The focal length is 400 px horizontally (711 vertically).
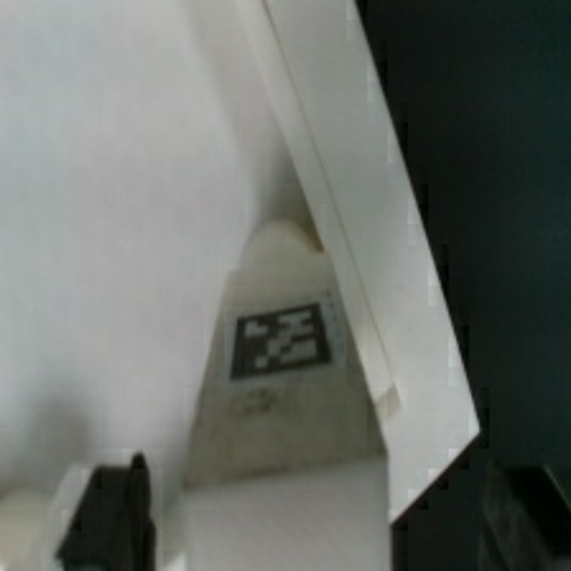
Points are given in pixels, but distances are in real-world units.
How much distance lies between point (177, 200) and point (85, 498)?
7.8 centimetres

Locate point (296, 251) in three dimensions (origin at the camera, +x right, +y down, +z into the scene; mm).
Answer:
(2, -6, 134)

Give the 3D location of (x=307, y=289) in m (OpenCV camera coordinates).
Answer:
(0.005, 0.001, 0.105)

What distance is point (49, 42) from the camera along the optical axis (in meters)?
0.131

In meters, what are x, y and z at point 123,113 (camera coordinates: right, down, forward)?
(-0.056, -0.032, 0.136)

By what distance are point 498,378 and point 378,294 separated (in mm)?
70

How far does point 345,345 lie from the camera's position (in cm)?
8.2

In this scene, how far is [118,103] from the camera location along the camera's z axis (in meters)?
0.135

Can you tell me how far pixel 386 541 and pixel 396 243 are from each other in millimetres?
68

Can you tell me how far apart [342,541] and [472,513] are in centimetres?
13.4

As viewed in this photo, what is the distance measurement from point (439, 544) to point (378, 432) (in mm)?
130

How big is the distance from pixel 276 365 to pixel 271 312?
1.8cm

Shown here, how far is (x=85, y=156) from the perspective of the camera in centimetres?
13.7

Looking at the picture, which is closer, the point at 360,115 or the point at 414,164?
the point at 360,115

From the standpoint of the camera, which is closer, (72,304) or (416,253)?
(416,253)

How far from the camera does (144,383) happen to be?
151mm

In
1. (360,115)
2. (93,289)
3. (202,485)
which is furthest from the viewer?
(93,289)

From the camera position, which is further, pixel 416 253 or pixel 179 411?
pixel 179 411

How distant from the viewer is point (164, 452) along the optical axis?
15.6cm

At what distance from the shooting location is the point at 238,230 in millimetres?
144

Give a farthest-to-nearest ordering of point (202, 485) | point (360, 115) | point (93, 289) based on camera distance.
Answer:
point (93, 289)
point (360, 115)
point (202, 485)

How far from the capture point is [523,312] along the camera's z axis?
0.157 metres

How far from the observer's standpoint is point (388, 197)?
0.389 ft
